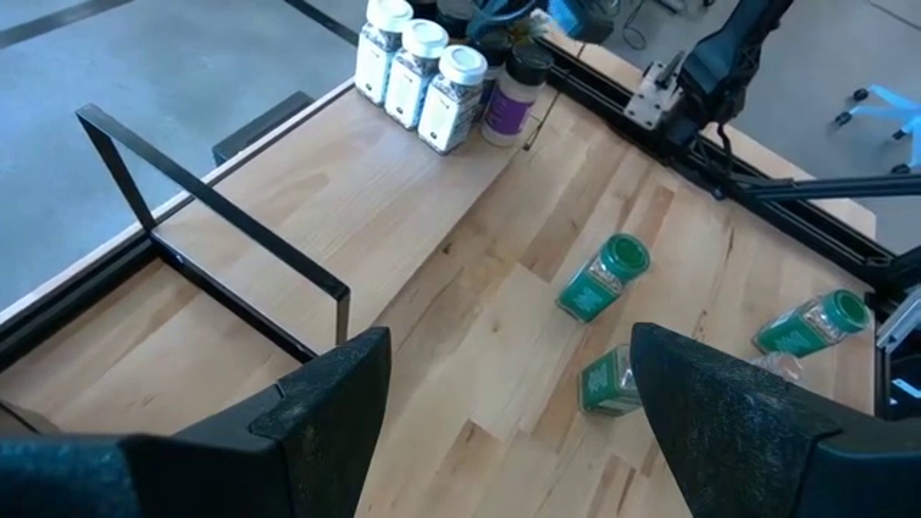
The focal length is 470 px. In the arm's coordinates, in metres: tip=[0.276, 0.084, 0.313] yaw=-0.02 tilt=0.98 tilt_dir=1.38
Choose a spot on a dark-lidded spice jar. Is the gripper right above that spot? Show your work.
Dark-lidded spice jar: at (619, 264)
Where the gripper would land: (375, 511)
Gap right in the image ≈ 0.190 m
Gap up in the image ≈ 0.196 m
Image right, in the arm's axes = (cos(yaw), sin(yaw)) = (cos(-0.02), sin(-0.02)) = (1.000, -0.020)
Image up, in the arm's axes = (-sin(yaw), cos(yaw)) = (0.020, 1.000)
Move = gap right × image right + gap up × image up = 0.190 × (1.000, -0.020) + 0.196 × (0.020, 1.000) = (0.194, 0.192) m
New position = tip + move = (0.276, 0.084) + (0.194, 0.192) = (0.470, 0.276) m
Length of the move = √(0.194² + 0.192²) = 0.273 m
Lined up (within 0.02 m)? 0.273 ≥ 0.02, so no
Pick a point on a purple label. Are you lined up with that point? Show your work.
Purple label: at (507, 112)
Where the gripper would land: (375, 511)
Gap right in the image ≈ 0.091 m
Gap up in the image ≈ 0.380 m
Image right, in the arm's axes = (cos(yaw), sin(yaw)) = (cos(-0.02), sin(-0.02)) = (1.000, -0.020)
Image up, in the arm's axes = (-sin(yaw), cos(yaw)) = (0.020, 1.000)
Move = gap right × image right + gap up × image up = 0.091 × (1.000, -0.020) + 0.380 × (0.020, 1.000) = (0.099, 0.378) m
New position = tip + move = (0.276, 0.084) + (0.099, 0.378) = (0.375, 0.462) m
Length of the move = √(0.099² + 0.378²) = 0.391 m
Lined up (within 0.02 m)? 0.391 ≥ 0.02, so no
